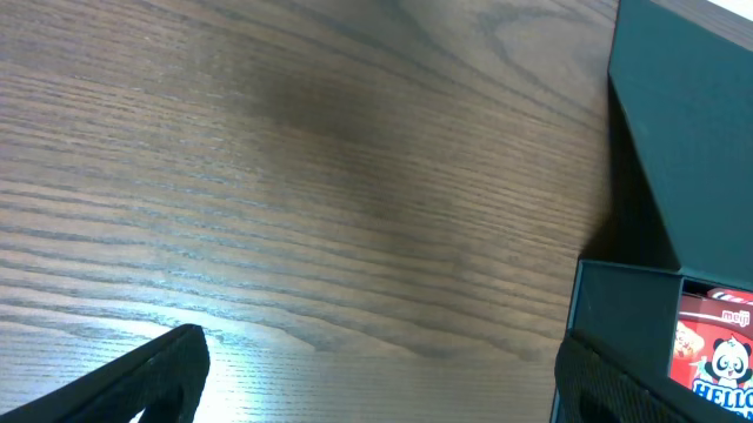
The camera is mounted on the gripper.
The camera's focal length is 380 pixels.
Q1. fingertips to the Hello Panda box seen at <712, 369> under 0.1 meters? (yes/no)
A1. no

